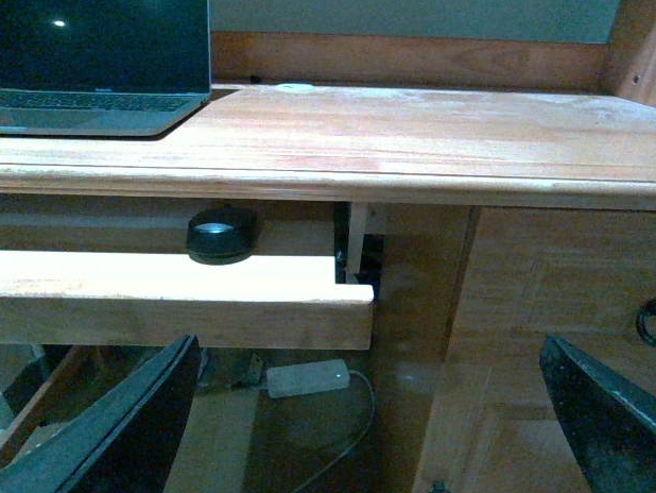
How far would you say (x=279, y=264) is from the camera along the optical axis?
0.36 meters

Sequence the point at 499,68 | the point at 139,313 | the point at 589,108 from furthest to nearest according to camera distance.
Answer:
the point at 499,68
the point at 589,108
the point at 139,313

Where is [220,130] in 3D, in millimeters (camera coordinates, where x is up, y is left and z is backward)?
(123, 114, -448)

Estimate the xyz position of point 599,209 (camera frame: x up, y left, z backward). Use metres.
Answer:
(0.031, -0.228, -0.354)

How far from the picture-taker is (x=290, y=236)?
1.315ft

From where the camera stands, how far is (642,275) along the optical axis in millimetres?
387

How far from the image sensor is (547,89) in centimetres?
75.2

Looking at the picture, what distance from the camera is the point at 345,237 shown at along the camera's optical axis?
401 millimetres

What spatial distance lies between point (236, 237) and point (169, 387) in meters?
0.27

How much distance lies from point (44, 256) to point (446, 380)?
16.38 inches

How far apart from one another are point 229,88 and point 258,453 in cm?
75.5

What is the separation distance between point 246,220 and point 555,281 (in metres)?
0.29

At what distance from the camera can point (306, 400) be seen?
40.78 inches

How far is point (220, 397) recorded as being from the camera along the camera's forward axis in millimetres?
1034

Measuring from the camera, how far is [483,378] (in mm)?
463

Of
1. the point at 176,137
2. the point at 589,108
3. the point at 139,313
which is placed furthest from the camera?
the point at 589,108

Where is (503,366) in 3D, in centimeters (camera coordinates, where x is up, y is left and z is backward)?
(-12.8, -18.8, -44.9)

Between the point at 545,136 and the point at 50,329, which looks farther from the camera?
the point at 545,136

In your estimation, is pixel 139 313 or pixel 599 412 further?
pixel 139 313

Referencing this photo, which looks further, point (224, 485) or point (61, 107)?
point (224, 485)

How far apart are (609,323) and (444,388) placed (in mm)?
181

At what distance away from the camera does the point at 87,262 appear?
353mm

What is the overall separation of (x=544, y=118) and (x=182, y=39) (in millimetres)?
487
